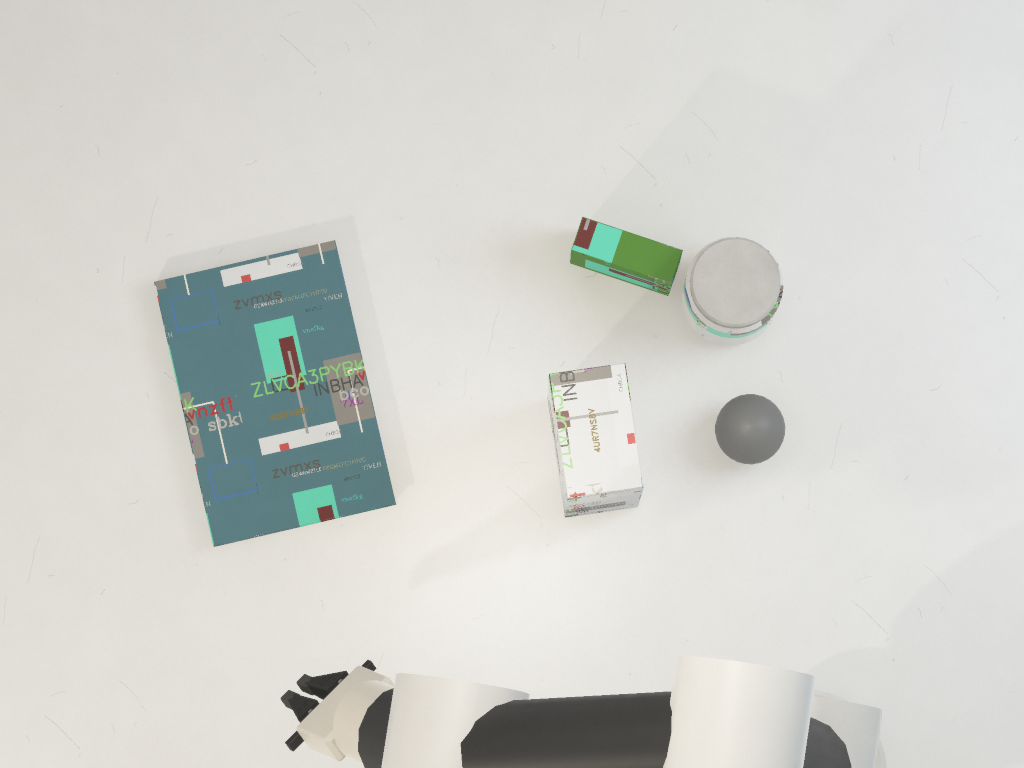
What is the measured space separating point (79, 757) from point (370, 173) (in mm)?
531

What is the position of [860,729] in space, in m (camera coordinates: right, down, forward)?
(0.270, 0.268, 3.258)

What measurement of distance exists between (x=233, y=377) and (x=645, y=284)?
0.343m

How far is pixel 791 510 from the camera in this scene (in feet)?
11.189

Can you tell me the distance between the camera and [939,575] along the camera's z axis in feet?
11.168

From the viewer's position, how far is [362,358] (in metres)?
3.425

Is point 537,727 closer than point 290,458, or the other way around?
point 537,727

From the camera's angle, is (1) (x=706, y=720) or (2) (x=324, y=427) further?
(2) (x=324, y=427)

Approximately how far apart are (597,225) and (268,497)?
346mm

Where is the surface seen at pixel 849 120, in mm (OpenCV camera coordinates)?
(277, -216, 3449)

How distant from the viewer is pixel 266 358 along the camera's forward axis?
3413mm

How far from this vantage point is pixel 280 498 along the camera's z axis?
339.9cm

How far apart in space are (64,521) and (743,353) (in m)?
0.569

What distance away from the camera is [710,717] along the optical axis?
2.968 meters

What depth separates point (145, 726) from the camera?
11.124 ft

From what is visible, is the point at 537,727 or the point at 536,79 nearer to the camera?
the point at 537,727

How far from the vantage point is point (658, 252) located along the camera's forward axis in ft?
11.039

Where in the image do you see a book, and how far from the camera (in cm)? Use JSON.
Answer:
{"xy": [274, 393], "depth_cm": 341.0}

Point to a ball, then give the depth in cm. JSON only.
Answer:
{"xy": [750, 429], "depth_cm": 336.2}
